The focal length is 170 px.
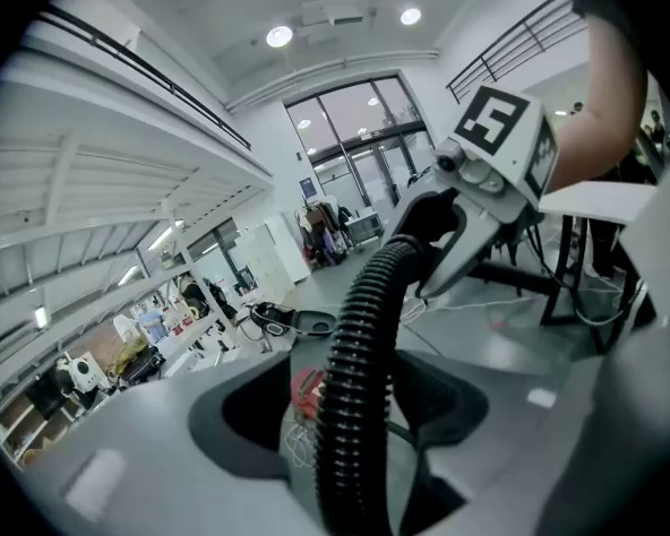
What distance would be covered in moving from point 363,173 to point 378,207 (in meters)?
1.022

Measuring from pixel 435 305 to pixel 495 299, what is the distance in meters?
0.497

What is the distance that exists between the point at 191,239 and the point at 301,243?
11.767ft

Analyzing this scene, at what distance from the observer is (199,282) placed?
112.2cm

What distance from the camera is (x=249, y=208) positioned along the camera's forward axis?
13.467 ft

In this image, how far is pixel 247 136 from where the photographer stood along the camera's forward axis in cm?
358.8

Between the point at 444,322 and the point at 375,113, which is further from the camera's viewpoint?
the point at 375,113

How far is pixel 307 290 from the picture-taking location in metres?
3.202

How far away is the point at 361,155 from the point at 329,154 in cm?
86.7

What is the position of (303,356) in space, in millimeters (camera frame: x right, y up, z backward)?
(-289, -820, -1462)

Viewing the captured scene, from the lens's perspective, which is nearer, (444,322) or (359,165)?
(444,322)

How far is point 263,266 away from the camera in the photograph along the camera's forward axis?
163.18 inches

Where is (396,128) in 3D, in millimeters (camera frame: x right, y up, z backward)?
(1704, 3918, -3797)

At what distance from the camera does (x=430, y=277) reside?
0.455 ft

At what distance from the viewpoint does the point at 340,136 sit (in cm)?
393.7

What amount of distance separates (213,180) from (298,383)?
142.01 inches

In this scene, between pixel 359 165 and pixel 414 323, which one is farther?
pixel 359 165

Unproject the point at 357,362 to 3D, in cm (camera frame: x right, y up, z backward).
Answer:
(1.2, -5.2, -8.6)

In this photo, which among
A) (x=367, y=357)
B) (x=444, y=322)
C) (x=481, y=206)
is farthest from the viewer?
(x=444, y=322)

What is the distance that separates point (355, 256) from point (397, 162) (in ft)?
9.703

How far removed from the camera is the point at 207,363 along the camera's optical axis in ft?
3.864

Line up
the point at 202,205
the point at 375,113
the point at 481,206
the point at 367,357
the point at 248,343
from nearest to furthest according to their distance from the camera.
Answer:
the point at 367,357 → the point at 481,206 → the point at 248,343 → the point at 202,205 → the point at 375,113

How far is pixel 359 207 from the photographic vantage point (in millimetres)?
4438
